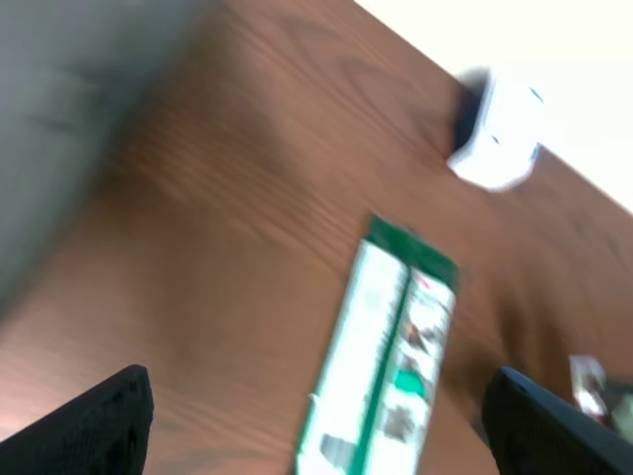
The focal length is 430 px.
**distance camera point (485, 378)
Give it in millimeters.**
526 mm

**Depth reading at point (4, 98), in millimeters?**
329 mm

**Given point (245, 190) and point (82, 302), return the one farther from the camera.**
point (245, 190)

**Please report the distance between the lens and point (9, 395). Give it in millimeters.**
312 mm

**need distance point (150, 189) to point (9, 395)
Give it in millimeters.**
193 mm

**From this vantage point, how far off is point (32, 126), in millimeters?**
334 mm

